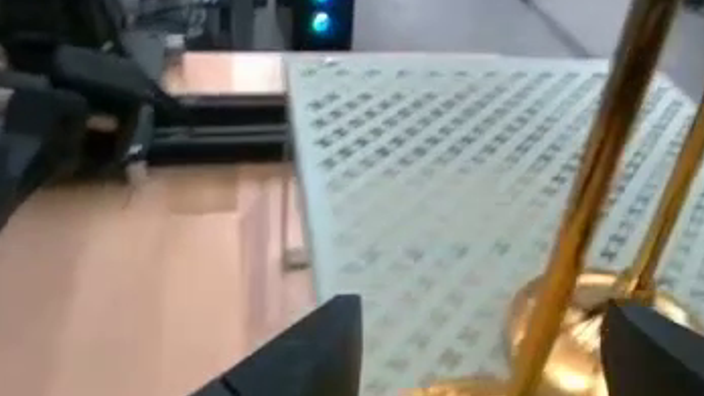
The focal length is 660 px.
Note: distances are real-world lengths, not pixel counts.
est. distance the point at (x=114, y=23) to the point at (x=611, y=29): 302.7 centimetres.
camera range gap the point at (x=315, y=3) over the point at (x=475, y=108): 217.3 centimetres.
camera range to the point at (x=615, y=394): 9.5 centimetres.
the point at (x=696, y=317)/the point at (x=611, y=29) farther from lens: The point at (x=611, y=29).
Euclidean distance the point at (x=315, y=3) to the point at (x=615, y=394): 251.5 centimetres.
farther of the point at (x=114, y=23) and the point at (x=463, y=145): The point at (x=114, y=23).
